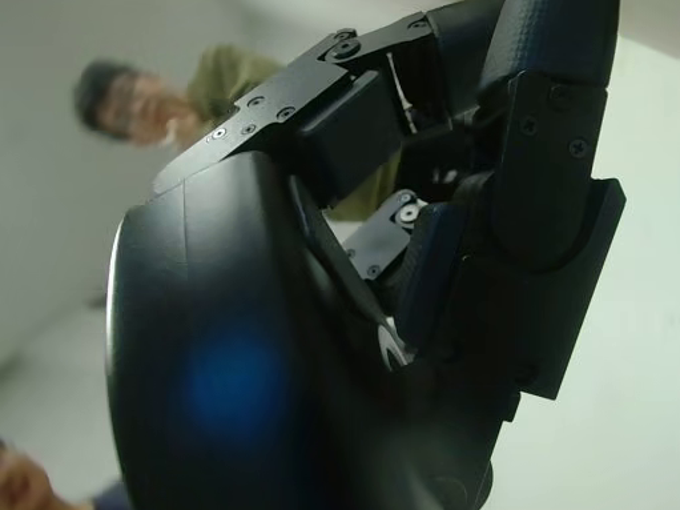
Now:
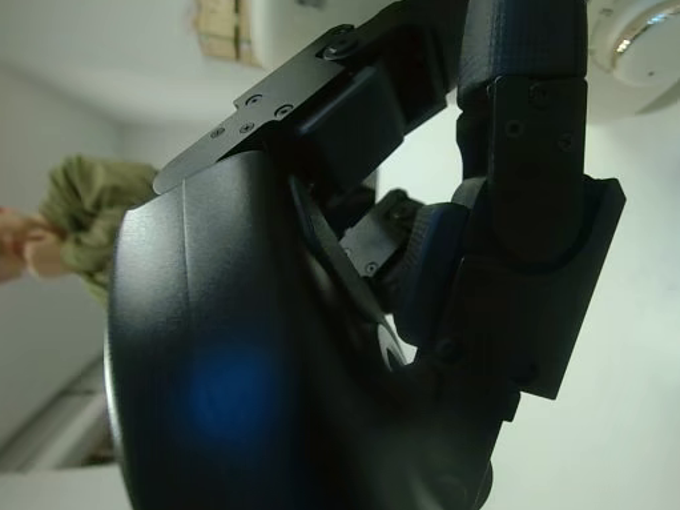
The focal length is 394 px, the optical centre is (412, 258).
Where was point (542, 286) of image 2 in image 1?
on the gripper
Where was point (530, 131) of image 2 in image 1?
on the gripper
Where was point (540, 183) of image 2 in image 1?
on the gripper
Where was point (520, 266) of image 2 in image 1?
on the gripper
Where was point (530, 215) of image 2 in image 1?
on the gripper
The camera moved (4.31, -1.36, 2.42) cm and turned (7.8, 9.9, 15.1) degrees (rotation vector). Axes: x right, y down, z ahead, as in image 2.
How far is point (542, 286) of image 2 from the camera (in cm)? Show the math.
Match in image 1: it moves with the camera, so can't triangulate
Estimated depth ≈ 5.6 cm
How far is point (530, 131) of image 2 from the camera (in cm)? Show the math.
Match in image 1: it moves with the camera, so can't triangulate
Estimated depth ≈ 5.4 cm
